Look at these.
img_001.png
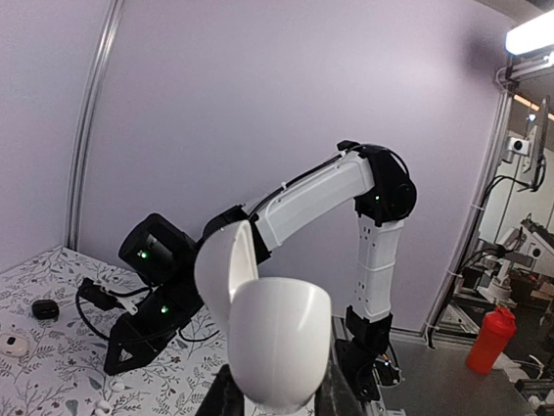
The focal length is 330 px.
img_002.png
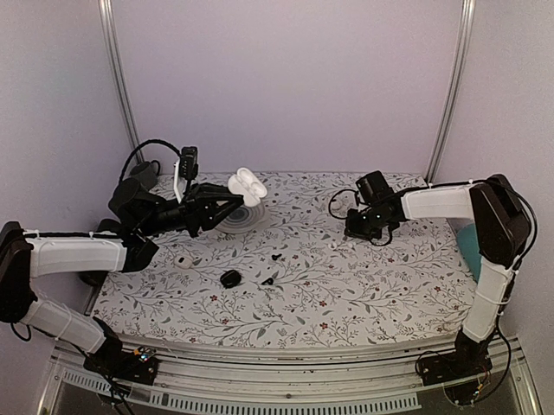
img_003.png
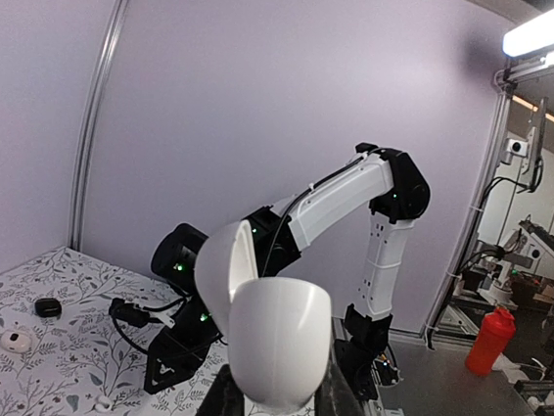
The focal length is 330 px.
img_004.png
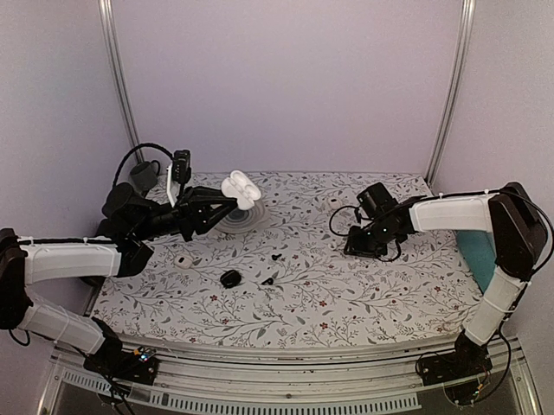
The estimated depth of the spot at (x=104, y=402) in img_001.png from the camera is 0.37 metres.
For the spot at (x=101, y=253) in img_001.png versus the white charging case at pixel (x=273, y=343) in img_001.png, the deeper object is the spot at (x=101, y=253) in img_001.png.
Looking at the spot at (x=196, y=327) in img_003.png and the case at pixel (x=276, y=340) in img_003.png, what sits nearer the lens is the case at pixel (x=276, y=340) in img_003.png.
